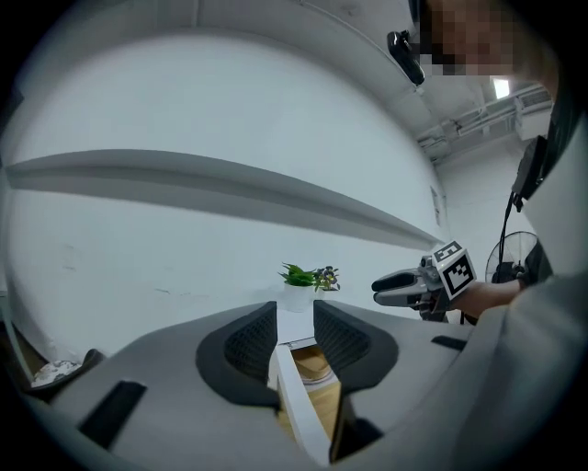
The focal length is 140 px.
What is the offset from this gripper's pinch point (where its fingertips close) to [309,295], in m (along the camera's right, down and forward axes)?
(0.042, 0.163, 0.359)

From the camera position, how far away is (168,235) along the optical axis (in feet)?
1.420

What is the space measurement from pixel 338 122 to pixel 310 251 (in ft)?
2.496

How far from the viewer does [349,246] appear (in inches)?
31.23

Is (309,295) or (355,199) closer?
(309,295)

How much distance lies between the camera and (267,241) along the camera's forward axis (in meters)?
0.598

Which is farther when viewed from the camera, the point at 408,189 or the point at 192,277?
the point at 408,189

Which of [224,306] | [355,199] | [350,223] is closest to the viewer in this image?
[224,306]

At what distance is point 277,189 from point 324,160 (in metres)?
0.248

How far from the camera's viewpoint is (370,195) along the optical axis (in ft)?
2.250

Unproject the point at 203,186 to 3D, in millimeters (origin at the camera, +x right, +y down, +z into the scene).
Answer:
(-384, -204, 501)

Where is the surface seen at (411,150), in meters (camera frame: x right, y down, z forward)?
(1.405, -1.029, 1.231)

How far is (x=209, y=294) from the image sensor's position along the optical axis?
1.577ft

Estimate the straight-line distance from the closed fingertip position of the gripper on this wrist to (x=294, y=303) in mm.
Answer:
390

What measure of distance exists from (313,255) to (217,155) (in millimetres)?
589

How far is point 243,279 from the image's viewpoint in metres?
0.543

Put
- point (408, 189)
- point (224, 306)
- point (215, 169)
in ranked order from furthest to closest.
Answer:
1. point (408, 189)
2. point (224, 306)
3. point (215, 169)

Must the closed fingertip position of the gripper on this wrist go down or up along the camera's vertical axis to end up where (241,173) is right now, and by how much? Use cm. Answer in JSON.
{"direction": "up", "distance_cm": 28.7}

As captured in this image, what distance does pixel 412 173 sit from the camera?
1.084 meters

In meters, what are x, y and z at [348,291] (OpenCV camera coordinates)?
(0.320, 0.336, 0.768)

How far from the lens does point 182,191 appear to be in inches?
18.22

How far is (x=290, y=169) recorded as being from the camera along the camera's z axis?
1.610 feet

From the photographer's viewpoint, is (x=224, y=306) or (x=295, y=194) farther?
(x=295, y=194)

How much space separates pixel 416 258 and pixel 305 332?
63.17 inches

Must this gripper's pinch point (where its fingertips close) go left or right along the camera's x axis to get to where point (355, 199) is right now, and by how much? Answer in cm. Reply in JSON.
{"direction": "right", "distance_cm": 28.0}

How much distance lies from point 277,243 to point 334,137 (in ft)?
2.033

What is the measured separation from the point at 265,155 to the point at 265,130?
0.124 metres
